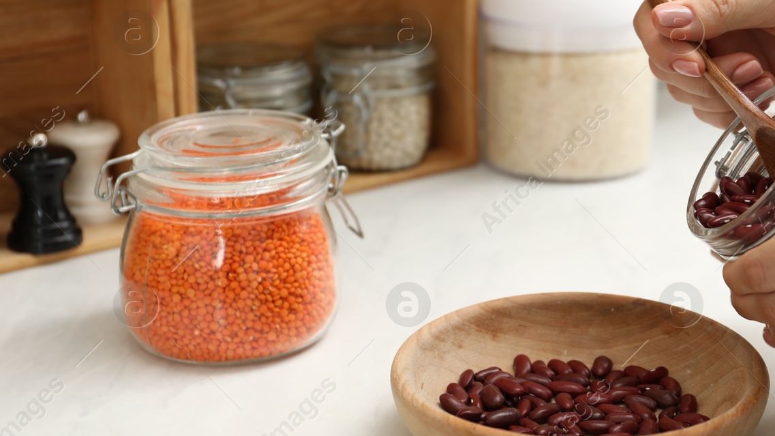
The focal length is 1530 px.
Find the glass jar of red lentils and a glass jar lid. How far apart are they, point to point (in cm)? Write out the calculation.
Glass jar of red lentils: at (229, 236), depth ≈ 80.7 cm
Glass jar lid: at (230, 162), depth ≈ 81.4 cm
Difference in the image plane ≈ 3.9 cm
Depth difference = 81.4 - 80.7 = 0.7 cm
Distance = sqrt(difference in the image plane^2 + depth difference^2) = sqrt(3.9^2 + 0.7^2) = 4.0 cm
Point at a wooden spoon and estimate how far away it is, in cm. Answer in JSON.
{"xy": [730, 92], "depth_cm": 78.5}
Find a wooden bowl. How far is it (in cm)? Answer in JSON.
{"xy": [581, 339], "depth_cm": 80.3}
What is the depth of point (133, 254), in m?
0.819
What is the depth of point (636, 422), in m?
0.727
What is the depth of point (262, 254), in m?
0.811
